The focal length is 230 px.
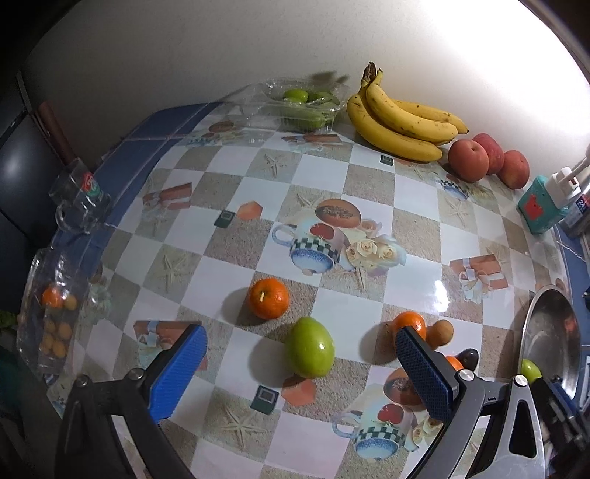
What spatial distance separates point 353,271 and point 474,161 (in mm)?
271

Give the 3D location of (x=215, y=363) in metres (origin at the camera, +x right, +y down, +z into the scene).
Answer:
(-0.079, 0.098, 0.188)

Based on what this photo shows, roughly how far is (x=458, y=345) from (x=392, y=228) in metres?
0.155

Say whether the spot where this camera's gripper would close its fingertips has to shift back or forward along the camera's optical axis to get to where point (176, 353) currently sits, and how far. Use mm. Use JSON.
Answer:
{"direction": "back", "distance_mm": 52}

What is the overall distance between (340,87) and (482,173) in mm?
304

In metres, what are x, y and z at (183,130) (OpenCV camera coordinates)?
(-0.244, -0.272, 0.375)

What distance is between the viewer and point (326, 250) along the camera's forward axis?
237mm

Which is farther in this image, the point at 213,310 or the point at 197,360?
the point at 213,310

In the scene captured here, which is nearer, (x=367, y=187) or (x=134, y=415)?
(x=134, y=415)

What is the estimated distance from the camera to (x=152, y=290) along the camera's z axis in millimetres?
223

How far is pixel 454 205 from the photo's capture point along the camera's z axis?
0.853ft

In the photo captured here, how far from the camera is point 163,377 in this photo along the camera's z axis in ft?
0.211

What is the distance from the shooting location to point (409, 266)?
0.741 ft

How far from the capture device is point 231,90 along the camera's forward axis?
0.402 meters

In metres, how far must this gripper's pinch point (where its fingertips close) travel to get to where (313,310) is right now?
0.083

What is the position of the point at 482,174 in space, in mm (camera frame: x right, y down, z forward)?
(298, -137, 258)

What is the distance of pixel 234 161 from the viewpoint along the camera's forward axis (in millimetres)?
304

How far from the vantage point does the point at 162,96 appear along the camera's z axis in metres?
0.426

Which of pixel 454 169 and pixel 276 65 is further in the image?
pixel 276 65

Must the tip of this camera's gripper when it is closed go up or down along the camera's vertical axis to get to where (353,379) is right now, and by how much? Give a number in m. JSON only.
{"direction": "down", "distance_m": 0.074}

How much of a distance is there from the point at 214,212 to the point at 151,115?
52.1 centimetres

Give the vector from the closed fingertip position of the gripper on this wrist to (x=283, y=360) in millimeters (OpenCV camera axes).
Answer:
(-13, 57, 60)

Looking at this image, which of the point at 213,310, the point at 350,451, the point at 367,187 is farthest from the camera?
the point at 367,187

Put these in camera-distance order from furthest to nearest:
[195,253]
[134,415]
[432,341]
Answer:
[195,253]
[432,341]
[134,415]

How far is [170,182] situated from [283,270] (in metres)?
0.235

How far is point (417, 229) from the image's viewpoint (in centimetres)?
24.6

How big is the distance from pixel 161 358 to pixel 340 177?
0.280 m
